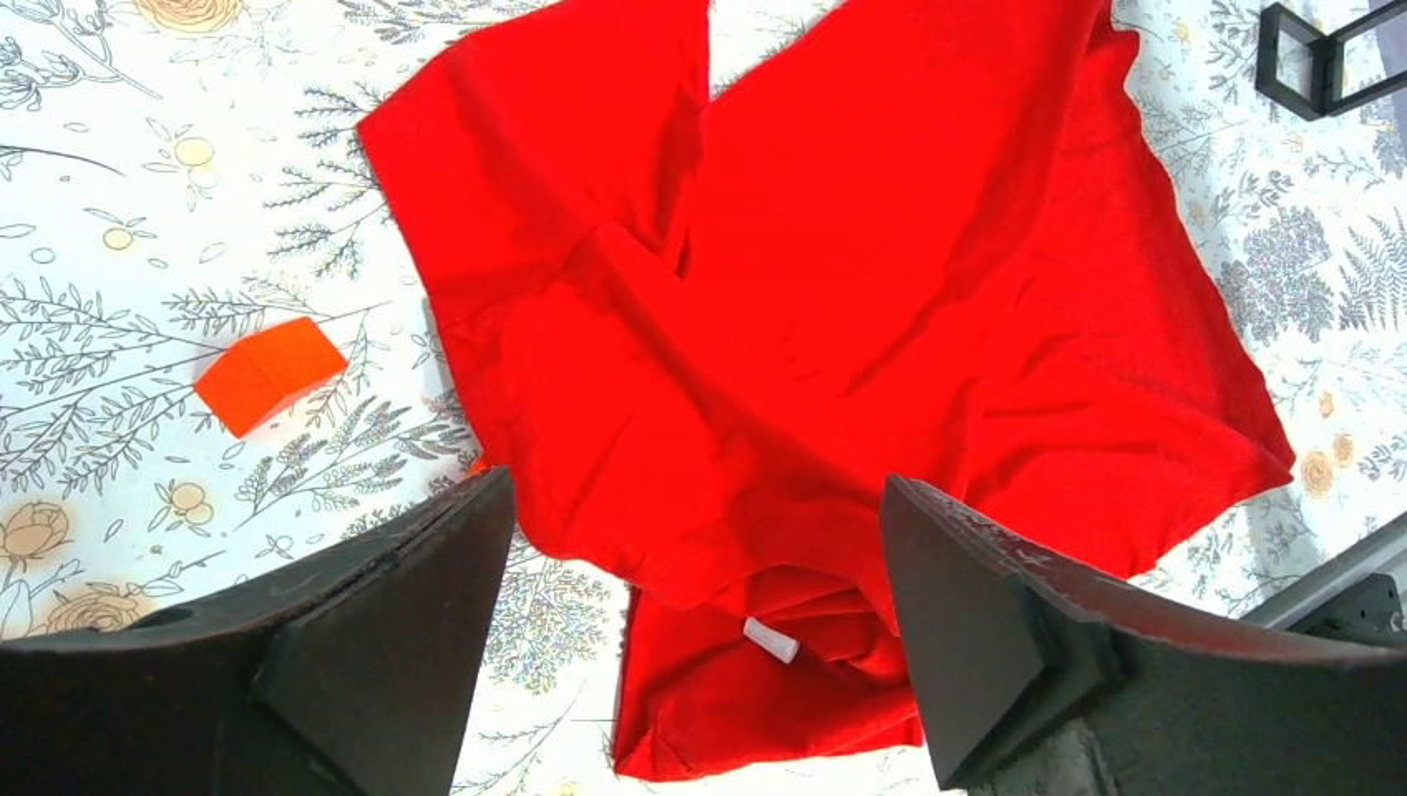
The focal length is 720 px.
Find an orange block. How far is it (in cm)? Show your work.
Pixel: (269, 373)
Opposite edges: (245, 337), (290, 405)
Size in the image = √((290 − 245)² + (405 − 337)²) = 82 px
Real size ≈ 2.9 cm
Depth = focal length × real size ÷ size in the image = 720 × 2.9 ÷ 82 = 25.5 cm
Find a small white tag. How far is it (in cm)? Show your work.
Pixel: (772, 637)
Opposite edges: (744, 627), (795, 654)
Size in the image = √((795 − 744)² + (654 − 627)²) = 58 px
Real size ≈ 2.6 cm
Depth = focal length × real size ÷ size in the image = 720 × 2.6 ÷ 58 = 32.3 cm
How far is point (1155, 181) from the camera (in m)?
0.473
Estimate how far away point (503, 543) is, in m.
0.144
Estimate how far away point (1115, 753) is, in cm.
6.5
